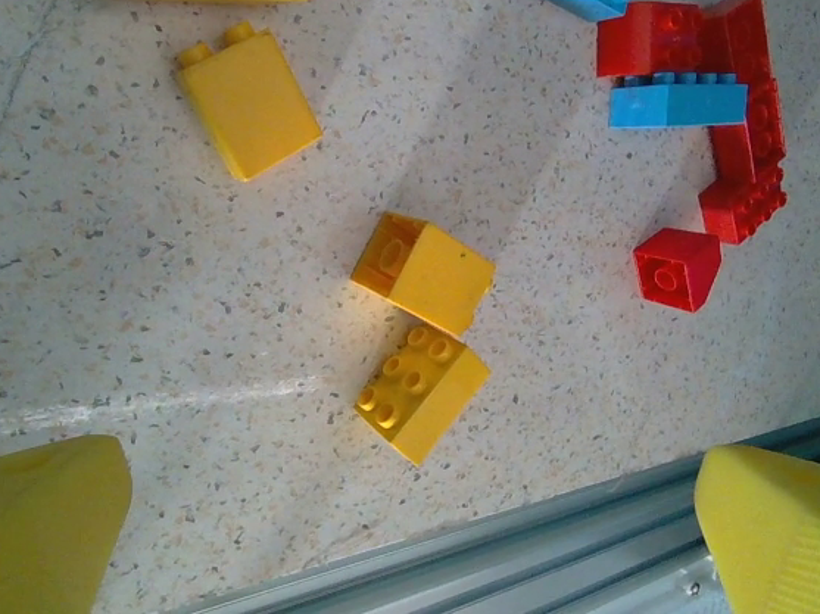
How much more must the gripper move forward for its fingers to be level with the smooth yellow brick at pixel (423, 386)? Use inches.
Around 4.2 in.

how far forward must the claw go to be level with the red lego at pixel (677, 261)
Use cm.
Around 19.2 cm.

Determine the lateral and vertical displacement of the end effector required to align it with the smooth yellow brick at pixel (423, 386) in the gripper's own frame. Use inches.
Right by 0.2 in, down by 2.8 in.

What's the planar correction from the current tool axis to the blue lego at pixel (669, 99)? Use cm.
Right by 11.5 cm, up by 2.1 cm.

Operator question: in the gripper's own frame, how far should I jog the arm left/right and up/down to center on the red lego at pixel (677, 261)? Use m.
Right by 0.135 m, down by 0.059 m.

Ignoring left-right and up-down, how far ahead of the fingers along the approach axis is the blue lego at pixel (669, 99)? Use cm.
Around 19.4 cm.

